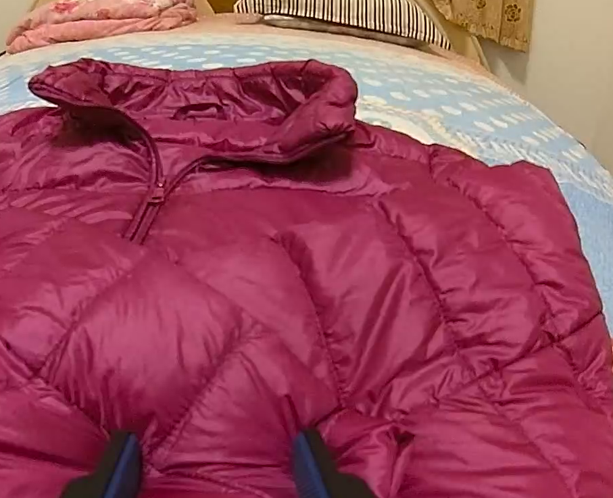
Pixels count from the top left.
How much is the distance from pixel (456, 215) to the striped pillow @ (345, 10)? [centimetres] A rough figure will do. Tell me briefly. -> Looks like 118 cm.
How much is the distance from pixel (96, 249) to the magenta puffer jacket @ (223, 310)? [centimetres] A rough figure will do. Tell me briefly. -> Looks like 6 cm.
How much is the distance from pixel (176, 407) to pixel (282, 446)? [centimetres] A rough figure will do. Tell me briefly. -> Looks like 3 cm.
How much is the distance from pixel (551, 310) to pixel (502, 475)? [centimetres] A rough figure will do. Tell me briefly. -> Looks like 8 cm.
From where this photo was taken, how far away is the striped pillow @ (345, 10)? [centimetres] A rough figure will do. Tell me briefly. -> About 111 cm.
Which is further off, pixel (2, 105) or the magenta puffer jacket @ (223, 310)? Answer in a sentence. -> It's pixel (2, 105).
